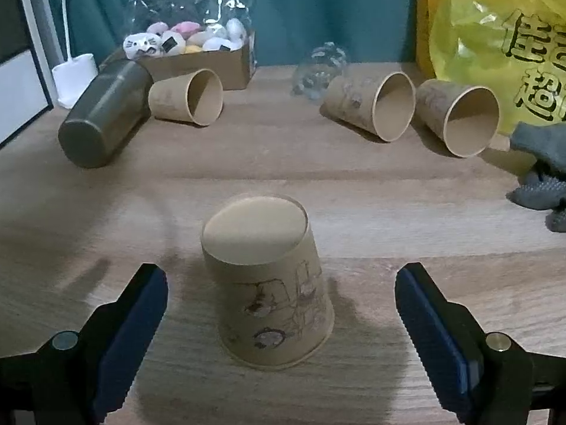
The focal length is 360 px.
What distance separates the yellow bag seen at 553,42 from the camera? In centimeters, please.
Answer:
30.3 centimeters.
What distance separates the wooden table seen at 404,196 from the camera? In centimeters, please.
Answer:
29.7 centimeters.
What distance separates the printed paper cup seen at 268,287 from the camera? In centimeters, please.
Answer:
15.4 centimeters.
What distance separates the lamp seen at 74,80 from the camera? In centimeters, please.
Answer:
58.6 centimeters.
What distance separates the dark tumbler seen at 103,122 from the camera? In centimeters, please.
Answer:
37.2 centimeters.
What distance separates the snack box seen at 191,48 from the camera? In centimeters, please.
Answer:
53.4 centimeters.
